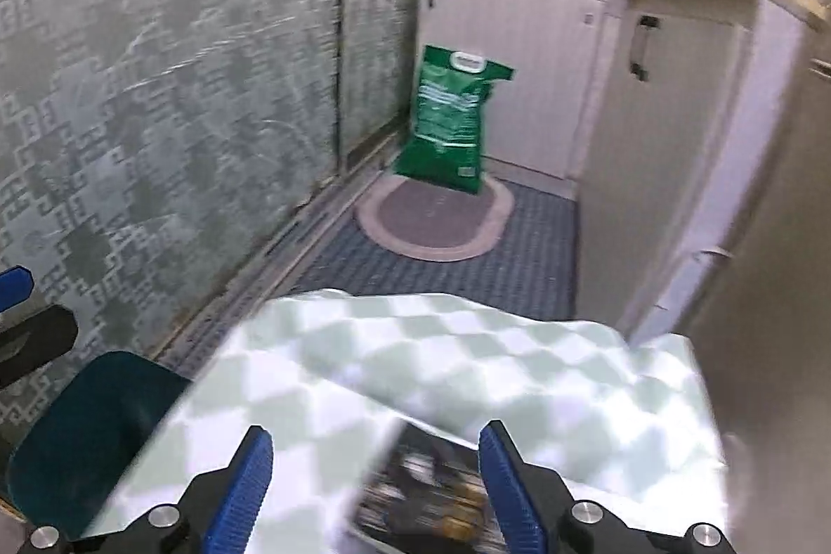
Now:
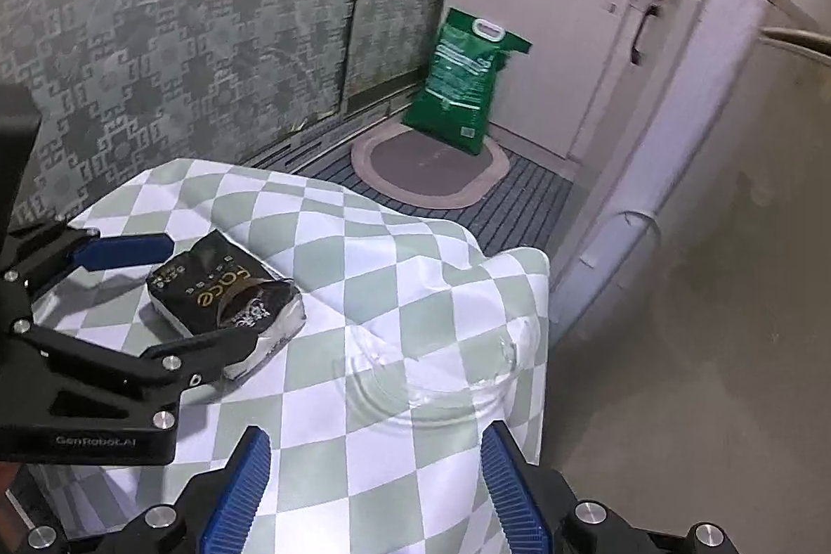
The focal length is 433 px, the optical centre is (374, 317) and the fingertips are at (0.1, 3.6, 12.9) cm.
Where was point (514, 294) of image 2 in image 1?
[695, 402]
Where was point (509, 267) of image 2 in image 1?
[676, 370]
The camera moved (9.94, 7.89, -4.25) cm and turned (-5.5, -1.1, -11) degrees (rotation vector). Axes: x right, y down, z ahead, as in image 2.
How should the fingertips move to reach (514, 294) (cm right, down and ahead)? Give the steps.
In image 1: (695, 402)
Lens distortion: too large to triangulate
Estimated depth ≈ 24.1 cm
Right of the camera ≈ 8.1 cm
Down from the camera ≈ -1.3 cm
From the fingertips = (right, down, depth) - fingertips = (8.1, -1.3, 24.1) - (0.1, 3.6, 12.9) = (8.0, -4.9, 11.2) cm
If I closed now, would that point be between the fingertips? no
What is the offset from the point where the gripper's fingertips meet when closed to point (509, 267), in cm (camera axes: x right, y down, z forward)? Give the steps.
In image 1: (676, 370)
Lens distortion: too large to triangulate
Estimated depth ≈ 26.1 cm
Right of the camera ≈ 8.5 cm
Down from the camera ≈ -3.1 cm
From the fingertips = (right, down, depth) - fingertips = (8.5, -3.1, 26.1) - (0.1, 3.6, 12.9) = (8.4, -6.7, 13.2) cm
If I closed now, would that point be between the fingertips? no
